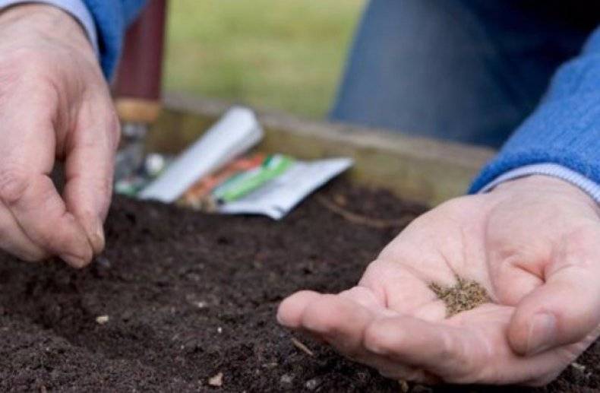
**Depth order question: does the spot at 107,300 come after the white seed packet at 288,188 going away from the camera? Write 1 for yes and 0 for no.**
0

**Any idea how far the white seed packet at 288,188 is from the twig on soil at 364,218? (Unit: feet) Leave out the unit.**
0.3

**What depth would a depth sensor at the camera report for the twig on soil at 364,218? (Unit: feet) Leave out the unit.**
5.3

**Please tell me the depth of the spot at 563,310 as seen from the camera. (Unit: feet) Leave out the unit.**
3.4

